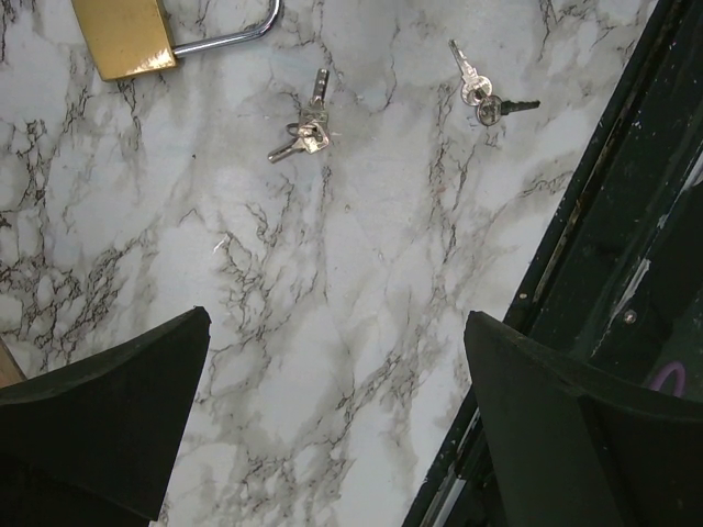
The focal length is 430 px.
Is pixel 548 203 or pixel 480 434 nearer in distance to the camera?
pixel 548 203

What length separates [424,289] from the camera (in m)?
0.332

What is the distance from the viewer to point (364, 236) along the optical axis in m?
0.313

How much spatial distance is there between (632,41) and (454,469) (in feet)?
1.225

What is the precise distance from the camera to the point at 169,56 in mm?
250

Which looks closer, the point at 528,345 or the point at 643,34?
the point at 528,345

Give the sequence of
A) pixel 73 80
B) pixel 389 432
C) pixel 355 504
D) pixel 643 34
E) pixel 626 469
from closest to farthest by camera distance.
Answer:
1. pixel 626 469
2. pixel 73 80
3. pixel 643 34
4. pixel 389 432
5. pixel 355 504

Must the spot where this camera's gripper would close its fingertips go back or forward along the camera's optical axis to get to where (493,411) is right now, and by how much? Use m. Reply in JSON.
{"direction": "back", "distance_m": 0.027}

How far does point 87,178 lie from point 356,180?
17.8 centimetres

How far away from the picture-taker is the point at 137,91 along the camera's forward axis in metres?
0.267

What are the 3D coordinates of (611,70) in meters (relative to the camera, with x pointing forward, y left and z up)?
(0.292, -0.176, 0.136)

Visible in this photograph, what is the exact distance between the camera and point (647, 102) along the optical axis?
30.3 cm

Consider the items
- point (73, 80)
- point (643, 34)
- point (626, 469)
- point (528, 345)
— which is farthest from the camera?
point (643, 34)

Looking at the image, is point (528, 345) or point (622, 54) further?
point (622, 54)

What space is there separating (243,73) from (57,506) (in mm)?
255

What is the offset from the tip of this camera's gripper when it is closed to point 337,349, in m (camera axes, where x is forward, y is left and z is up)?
(0.193, 0.007, -0.045)

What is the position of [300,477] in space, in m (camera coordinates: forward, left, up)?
(0.381, 0.048, -0.186)

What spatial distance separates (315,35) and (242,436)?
1.016 feet

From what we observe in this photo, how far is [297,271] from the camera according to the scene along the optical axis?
317 millimetres

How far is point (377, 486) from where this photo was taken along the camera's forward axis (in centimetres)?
39.4

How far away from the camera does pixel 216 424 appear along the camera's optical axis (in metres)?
0.354

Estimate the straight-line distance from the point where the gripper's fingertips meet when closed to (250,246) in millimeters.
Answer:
175

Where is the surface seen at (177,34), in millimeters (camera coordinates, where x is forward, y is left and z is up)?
(259, 108, 142)

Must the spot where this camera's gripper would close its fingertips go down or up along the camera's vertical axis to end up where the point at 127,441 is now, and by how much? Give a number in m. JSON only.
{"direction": "down", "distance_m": 0.021}

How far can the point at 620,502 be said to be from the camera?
0.220ft

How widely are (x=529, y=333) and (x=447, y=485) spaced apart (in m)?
0.170

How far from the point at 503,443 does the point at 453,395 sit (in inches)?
10.45
